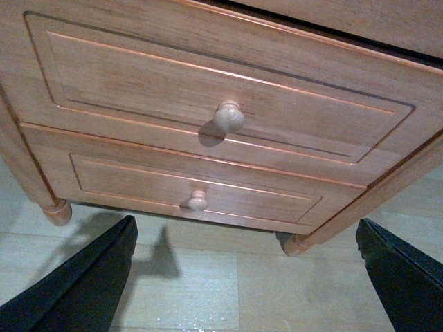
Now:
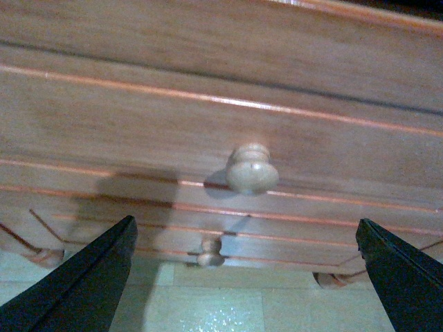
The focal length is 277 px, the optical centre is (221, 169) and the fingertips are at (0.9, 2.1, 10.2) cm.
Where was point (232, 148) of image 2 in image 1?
[217, 103]
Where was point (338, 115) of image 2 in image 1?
[277, 84]
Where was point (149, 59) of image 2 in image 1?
[176, 43]
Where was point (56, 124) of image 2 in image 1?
[114, 80]
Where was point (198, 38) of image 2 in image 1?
[203, 34]
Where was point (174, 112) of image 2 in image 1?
[186, 76]
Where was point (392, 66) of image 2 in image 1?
[300, 55]
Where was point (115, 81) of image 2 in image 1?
[156, 55]
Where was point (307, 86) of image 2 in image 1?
[259, 64]
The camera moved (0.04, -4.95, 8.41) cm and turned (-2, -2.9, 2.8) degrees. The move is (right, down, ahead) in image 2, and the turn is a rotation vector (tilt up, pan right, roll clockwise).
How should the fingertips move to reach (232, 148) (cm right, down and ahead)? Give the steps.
Match in image 1: (217, 103)
Lens distortion: small
Corrected for the turn = (217, 103) rotated by (2, 2.9, -2.8) degrees = (228, 93)
Disparity in y = 93 - 148 = -55 px
Pixels from centre = 93 - 169 = -76 px
Depth = (focal length · move down - pixels from centre · move ahead) / disparity = (277 · (-4.95) - (-76) · 8.41) / (-55) = (-1371.15 - (-639.16)) / (-55) = -731.99 / (-55) = 13.3 cm
Right of the camera = (x - centre x) · depth / focal length = (232 - 221) · 13.3 / 277 = 0.5 cm
Down from the camera = (y - centre y) · depth / focal length = (148 - 169) · 13.3 / 277 = -1.0 cm
From the fingertips = (right, down, depth) - fingertips = (0.5, -1.0, 13.3) - (0.9, 2.1, 10.2) = (-0.4, -3.1, 3.1) cm
If I closed now, would that point be between the fingertips? no
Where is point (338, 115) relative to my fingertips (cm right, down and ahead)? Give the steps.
Match in image 1: (277, 84)
Lens distortion: small
Corrected for the turn = (277, 84) rotated by (2, 2.9, -2.8) degrees = (288, 69)
Disparity in x = 288 - 338 = -50 px
Pixels from centre = 288 - 221 = 67 px
Depth = (focal length · move right - pixels from centre · move ahead) / disparity = (277 · 0.04 - 67 · 8.41) / (-50) = (11.08 - 563.47) / (-50) = -552.39 / (-50) = 11.0 cm
Right of the camera = (x - centre x) · depth / focal length = (338 - 221) · 11.0 / 277 = 4.6 cm
Down from the camera = (y - centre y) · depth / focal length = (115 - 169) · 11.0 / 277 = -2.1 cm
From the fingertips = (right, down, depth) - fingertips = (4.6, -2.1, 11.0) - (0.9, 2.1, 10.2) = (3.7, -4.2, 0.8) cm
If I closed now, would that point be between the fingertips? no
